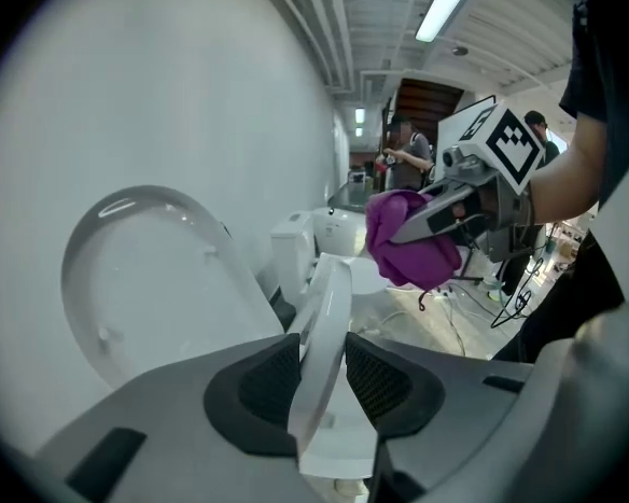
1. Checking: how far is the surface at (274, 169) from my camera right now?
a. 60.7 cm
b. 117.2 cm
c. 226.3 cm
b. 117.2 cm
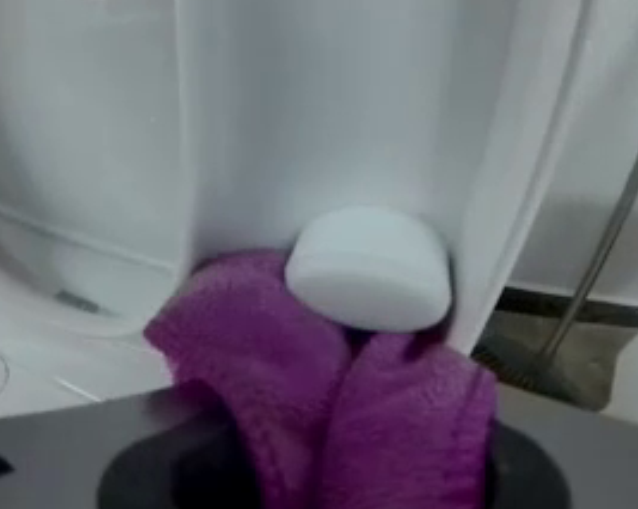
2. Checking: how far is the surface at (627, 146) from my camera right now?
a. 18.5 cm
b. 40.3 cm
b. 40.3 cm
